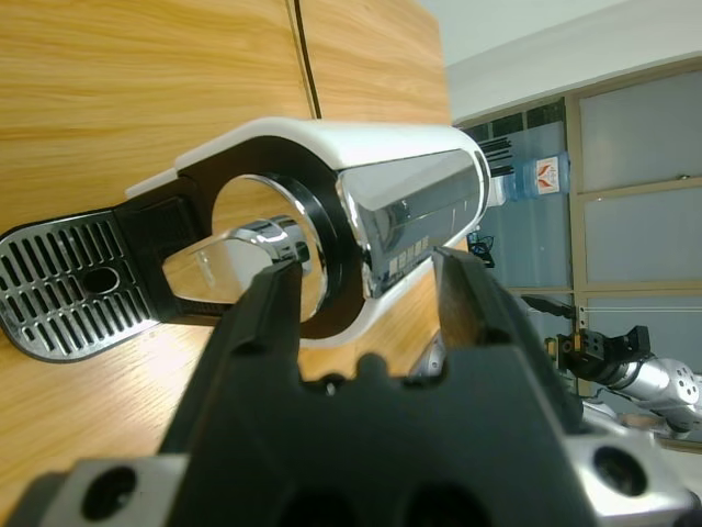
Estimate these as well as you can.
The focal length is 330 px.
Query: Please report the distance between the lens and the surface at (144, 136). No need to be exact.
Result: It's roughly 25 cm from the lens.
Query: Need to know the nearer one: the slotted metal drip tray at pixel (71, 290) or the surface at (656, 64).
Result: The nearer one is the slotted metal drip tray at pixel (71, 290).
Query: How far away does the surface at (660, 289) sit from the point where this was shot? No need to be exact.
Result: Depth: 200 cm.
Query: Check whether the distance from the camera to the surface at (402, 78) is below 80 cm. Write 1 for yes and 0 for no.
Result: 1
